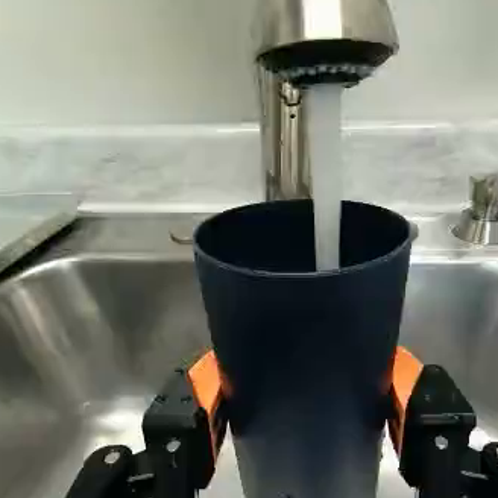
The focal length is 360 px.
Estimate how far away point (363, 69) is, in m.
0.12
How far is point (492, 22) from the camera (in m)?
0.36
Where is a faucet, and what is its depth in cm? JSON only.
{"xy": [322, 26], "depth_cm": 11.4}
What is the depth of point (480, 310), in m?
0.35
